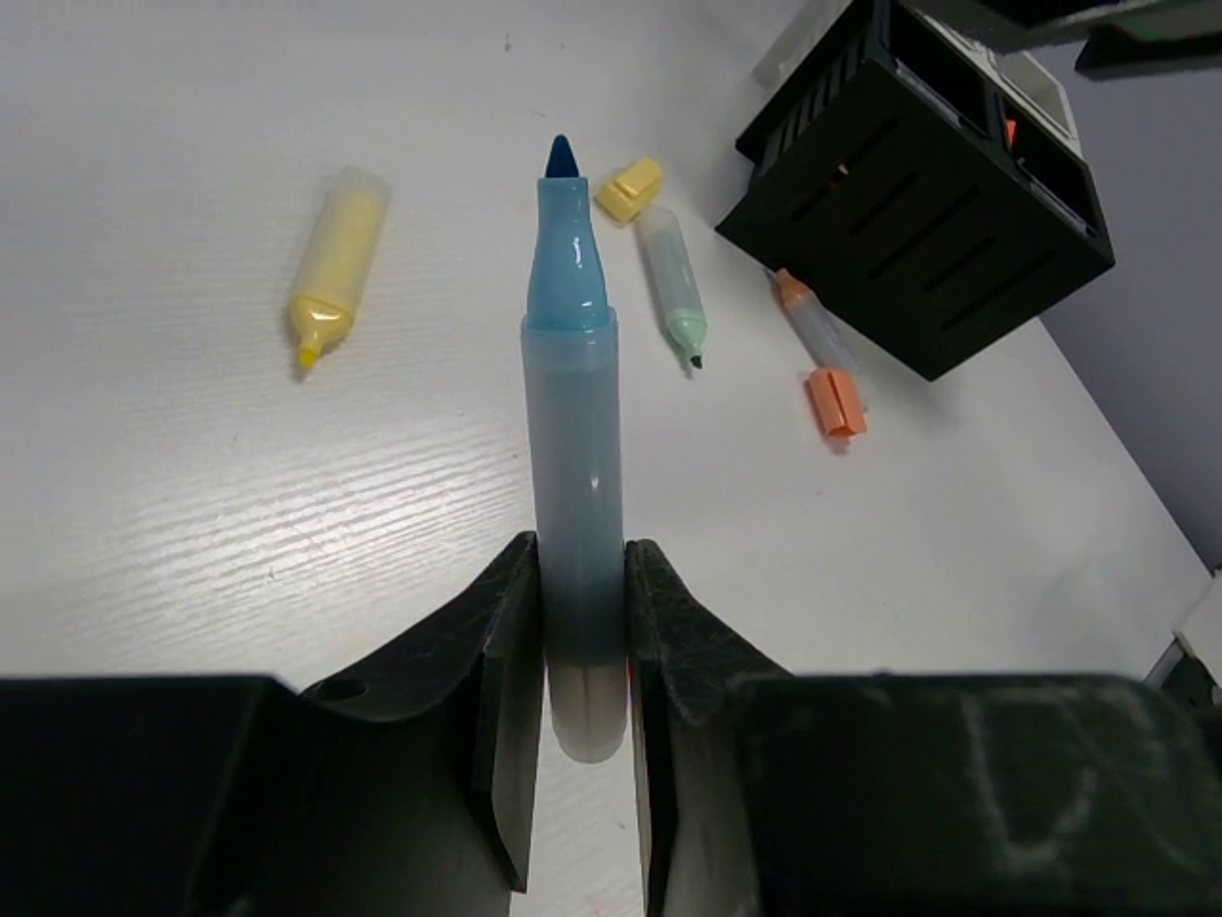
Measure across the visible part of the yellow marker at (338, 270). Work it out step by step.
Physical span ≈ 2.3 cm
Opposite edges: (305, 259), (364, 279)
Span in pixels = √((364 - 305)² + (279 - 259)²) = 62 px
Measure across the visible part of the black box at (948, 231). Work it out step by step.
Physical span ≈ 21.5 cm
Opposite edges: (778, 89), (1044, 311)
Span in pixels = √((1044 - 778)² + (311 - 89)²) = 346 px
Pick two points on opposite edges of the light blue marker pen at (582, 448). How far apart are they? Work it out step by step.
Physical span ≈ 1.3 cm
Opposite edges: (531, 452), (619, 446)
Span in pixels = √((619 - 531)² + (452 - 446)²) = 88 px
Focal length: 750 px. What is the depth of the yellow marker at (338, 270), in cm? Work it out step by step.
Distance = focal length · physical span / span in pixels = 750 · 2.3 / 62 = 27.8 cm
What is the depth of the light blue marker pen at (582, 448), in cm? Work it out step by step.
Distance = focal length · physical span / span in pixels = 750 · 1.3 / 88 = 11.1 cm
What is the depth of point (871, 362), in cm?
48.2
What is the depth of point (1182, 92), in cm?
60.3
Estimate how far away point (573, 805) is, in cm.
24.7
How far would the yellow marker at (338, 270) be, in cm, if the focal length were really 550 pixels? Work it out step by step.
Distance = focal length · physical span / span in pixels = 550 · 2.3 / 62 = 20.4 cm
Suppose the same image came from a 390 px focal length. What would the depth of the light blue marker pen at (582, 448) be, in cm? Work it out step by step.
Distance = focal length · physical span / span in pixels = 390 · 1.3 / 88 = 5.8 cm
